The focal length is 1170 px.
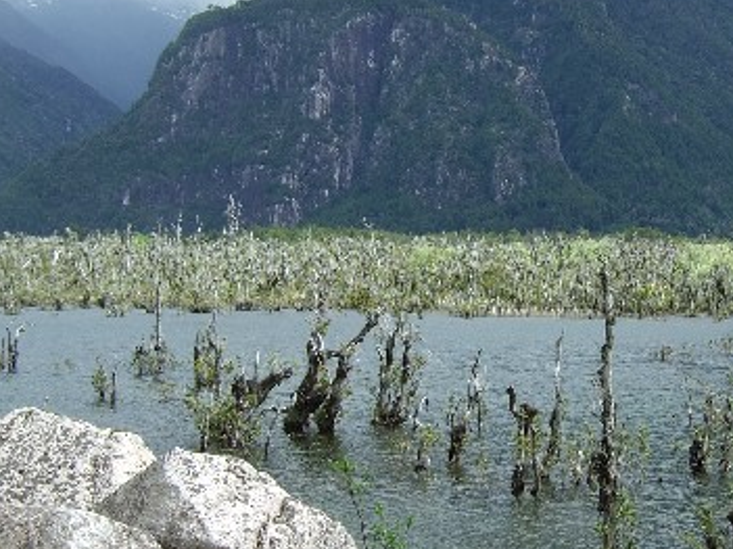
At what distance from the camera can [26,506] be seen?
19129 millimetres

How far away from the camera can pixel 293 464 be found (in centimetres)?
4333

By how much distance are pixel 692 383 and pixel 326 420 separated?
25728 millimetres

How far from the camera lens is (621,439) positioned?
108 feet

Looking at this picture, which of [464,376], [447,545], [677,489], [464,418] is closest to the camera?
[447,545]

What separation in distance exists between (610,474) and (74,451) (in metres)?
11.6

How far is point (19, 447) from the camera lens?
80.7 ft

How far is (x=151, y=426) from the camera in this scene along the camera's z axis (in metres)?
50.8

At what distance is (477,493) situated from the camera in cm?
3864

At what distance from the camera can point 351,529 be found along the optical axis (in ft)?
111

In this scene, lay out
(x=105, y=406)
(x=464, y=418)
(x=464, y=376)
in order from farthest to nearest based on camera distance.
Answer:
(x=464, y=376) > (x=105, y=406) > (x=464, y=418)

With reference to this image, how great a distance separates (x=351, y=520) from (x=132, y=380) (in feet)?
119

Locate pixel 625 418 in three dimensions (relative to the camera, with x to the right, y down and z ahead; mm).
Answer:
(11741, 6555, 52342)

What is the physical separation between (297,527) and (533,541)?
12696 millimetres

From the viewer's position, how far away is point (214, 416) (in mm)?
45183

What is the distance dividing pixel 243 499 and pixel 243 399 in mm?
25142

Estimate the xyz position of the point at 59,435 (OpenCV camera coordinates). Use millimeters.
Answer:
(-6343, 3361, 25025)

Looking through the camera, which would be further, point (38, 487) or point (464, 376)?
point (464, 376)

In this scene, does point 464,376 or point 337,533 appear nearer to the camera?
point 337,533

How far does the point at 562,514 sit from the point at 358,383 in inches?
1246

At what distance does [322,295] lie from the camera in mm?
51197

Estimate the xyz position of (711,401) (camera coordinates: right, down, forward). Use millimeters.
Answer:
(13310, 4946, 44375)

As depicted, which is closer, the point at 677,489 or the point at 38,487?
the point at 38,487
